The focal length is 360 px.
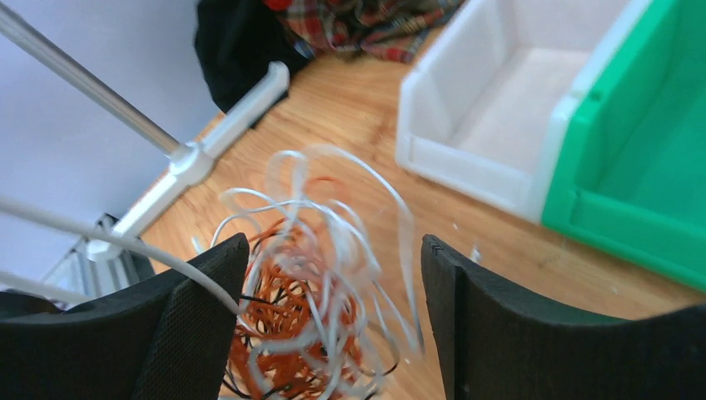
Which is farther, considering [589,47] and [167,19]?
[167,19]

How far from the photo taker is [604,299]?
0.670 ft

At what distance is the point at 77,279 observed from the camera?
0.512 meters

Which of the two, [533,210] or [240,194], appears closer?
[533,210]

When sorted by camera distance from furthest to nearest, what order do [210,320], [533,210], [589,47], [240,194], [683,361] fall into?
[240,194] > [589,47] > [533,210] > [210,320] > [683,361]

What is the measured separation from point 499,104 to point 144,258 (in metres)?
0.457

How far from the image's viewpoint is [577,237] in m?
0.200

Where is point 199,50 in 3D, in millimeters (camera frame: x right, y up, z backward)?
(-200, 197, -474)

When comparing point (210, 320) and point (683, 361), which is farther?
point (210, 320)

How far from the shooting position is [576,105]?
18.8 cm

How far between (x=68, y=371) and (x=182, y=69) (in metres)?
0.593

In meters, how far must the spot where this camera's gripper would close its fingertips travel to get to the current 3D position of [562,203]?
0.137

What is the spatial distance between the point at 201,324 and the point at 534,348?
85mm

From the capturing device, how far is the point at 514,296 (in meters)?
0.084

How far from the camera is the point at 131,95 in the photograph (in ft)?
1.747

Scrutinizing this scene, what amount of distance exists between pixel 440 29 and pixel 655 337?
0.433 metres

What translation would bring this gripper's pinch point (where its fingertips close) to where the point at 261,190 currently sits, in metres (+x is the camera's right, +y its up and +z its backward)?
(-0.096, 0.028, -0.267)

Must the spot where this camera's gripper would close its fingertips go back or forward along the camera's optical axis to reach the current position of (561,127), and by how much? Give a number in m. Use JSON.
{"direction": "forward", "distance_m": 0.042}

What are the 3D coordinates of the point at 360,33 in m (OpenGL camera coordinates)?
(0.013, 0.207, -0.449)

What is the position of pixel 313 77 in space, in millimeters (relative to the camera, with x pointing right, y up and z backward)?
(-50, 167, -494)

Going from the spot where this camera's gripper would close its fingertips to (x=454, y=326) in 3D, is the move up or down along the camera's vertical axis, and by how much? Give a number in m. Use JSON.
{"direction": "down", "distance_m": 0.018}

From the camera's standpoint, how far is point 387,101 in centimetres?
39.0

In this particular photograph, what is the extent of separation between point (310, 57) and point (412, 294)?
37.8 centimetres

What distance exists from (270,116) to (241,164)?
0.081 meters

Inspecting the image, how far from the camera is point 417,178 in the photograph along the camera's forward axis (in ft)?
1.036

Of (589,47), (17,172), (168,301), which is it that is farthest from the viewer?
(17,172)

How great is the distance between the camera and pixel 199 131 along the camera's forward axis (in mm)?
612
